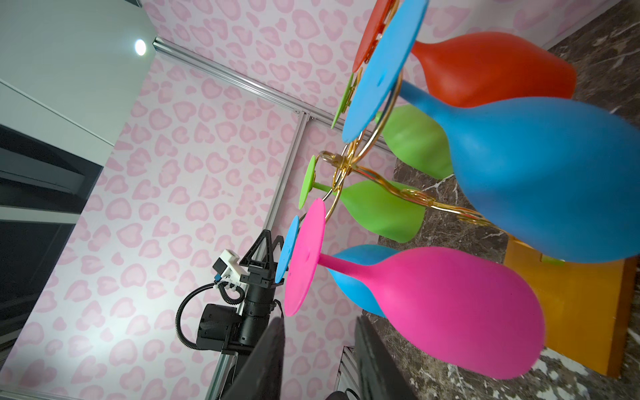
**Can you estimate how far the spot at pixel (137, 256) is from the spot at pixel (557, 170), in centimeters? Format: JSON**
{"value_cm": 93.1}

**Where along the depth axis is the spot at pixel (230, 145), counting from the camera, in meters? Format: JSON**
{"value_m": 0.810}

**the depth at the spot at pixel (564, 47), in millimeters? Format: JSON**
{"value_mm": 380}

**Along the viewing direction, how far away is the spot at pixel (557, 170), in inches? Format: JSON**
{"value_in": 4.4}

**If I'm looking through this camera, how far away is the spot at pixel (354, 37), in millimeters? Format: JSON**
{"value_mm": 553}

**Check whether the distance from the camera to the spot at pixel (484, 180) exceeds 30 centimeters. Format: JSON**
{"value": false}

